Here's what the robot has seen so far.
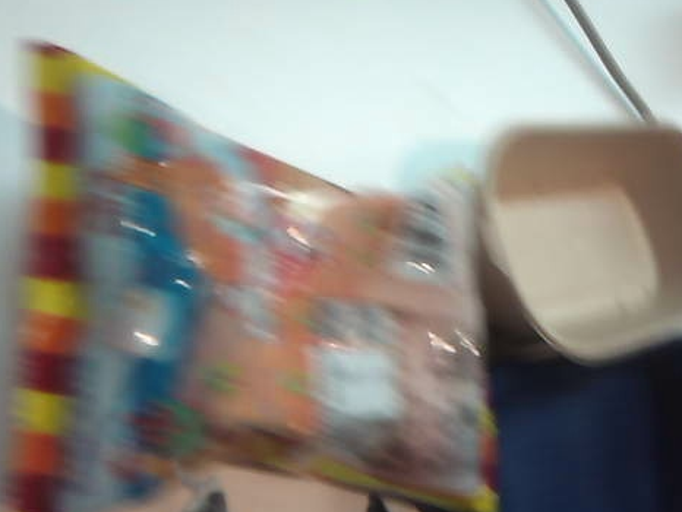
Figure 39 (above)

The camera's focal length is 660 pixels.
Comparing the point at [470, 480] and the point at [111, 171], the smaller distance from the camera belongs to the point at [111, 171].
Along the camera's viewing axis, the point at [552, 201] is 38.1 cm out.
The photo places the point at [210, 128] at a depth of 29.5 cm.
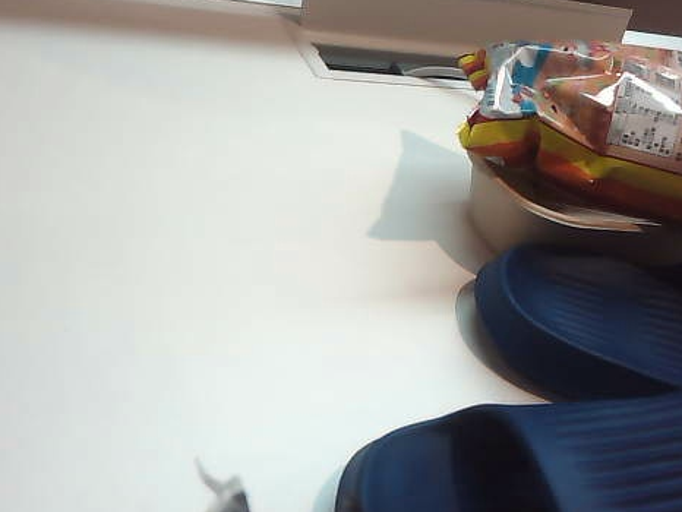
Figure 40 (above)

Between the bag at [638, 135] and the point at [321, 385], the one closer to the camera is the point at [321, 385].
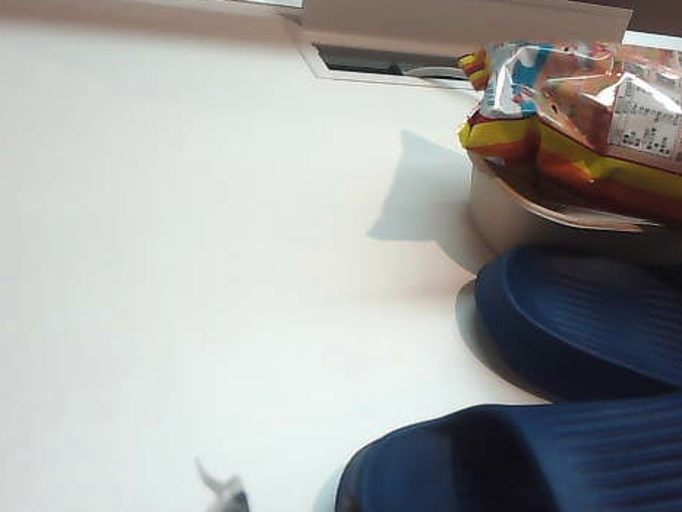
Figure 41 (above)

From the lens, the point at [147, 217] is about 33.5 cm away.
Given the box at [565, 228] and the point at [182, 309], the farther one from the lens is the box at [565, 228].
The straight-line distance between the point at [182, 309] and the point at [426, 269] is 13.0 cm.
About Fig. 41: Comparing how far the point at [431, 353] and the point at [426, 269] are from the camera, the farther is the point at [426, 269].
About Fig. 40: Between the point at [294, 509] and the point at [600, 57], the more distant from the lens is the point at [600, 57].
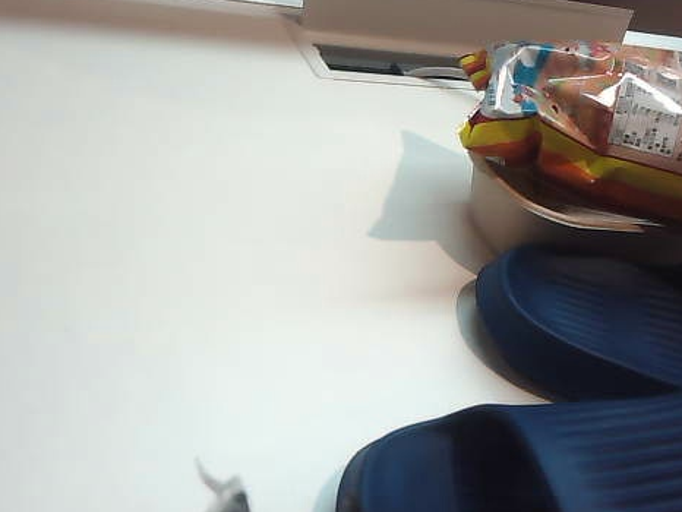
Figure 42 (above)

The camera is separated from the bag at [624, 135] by 31.8 cm.
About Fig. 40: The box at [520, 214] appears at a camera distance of 33.9 cm.
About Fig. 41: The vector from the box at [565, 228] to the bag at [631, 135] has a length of 5.4 cm.
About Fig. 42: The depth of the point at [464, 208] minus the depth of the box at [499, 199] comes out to 5.9 cm.
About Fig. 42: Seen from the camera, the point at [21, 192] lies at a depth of 32.9 cm.
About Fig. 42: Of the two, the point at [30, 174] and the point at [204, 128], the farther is the point at [204, 128].
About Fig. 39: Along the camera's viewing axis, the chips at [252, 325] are 19.4 cm out.
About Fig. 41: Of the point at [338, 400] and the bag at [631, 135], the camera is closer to the point at [338, 400].
